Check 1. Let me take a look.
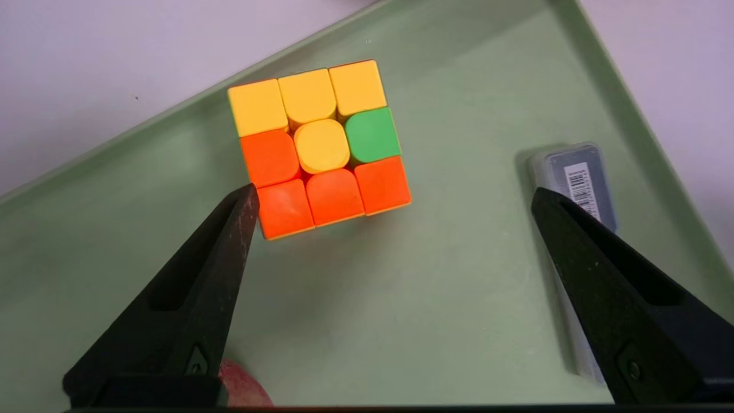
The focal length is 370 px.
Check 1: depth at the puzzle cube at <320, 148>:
133mm
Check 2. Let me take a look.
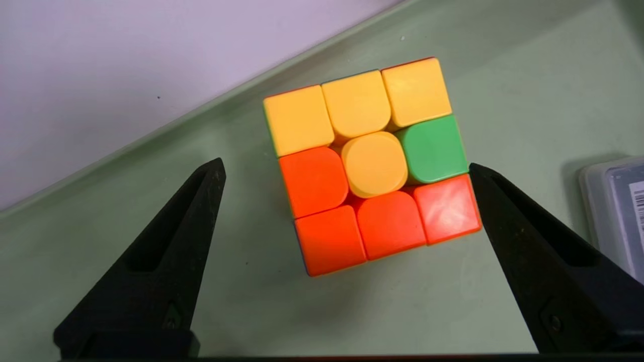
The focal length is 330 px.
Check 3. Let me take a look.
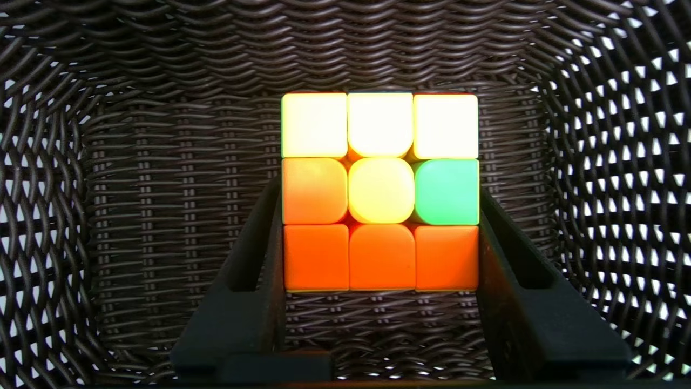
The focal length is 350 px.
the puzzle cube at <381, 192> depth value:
107mm
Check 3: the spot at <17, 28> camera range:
129mm
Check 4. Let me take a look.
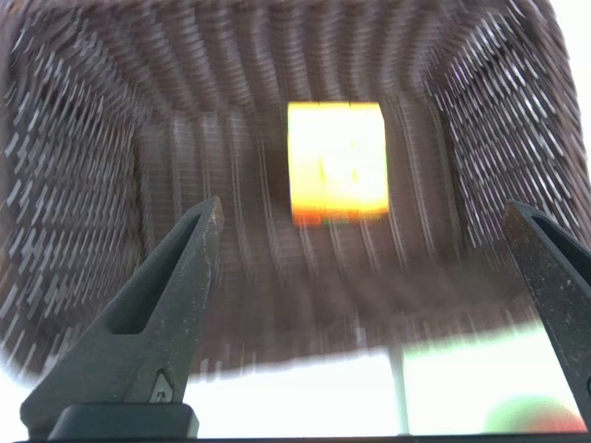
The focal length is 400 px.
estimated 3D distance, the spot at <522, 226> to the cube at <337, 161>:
145mm
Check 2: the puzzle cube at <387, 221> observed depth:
98mm
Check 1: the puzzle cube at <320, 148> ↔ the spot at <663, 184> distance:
202mm
